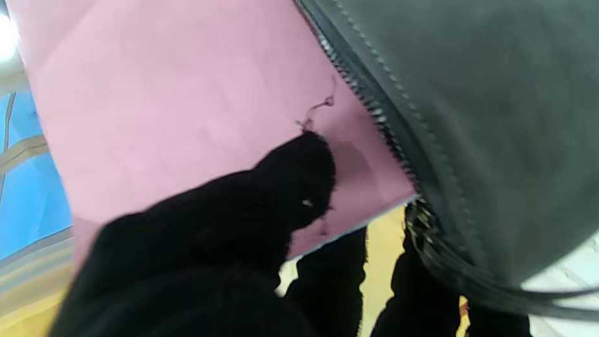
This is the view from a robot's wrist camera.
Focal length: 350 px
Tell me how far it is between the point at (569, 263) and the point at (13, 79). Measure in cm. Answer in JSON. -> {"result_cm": 119.0}
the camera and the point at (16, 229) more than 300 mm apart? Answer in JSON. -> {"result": true}
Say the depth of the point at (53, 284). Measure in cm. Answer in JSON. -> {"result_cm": 52.7}
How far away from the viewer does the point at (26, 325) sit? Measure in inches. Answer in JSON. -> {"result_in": 19.4}
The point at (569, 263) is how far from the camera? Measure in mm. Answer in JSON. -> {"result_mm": 288}
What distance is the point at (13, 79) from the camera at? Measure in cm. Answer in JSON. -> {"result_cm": 90.0}
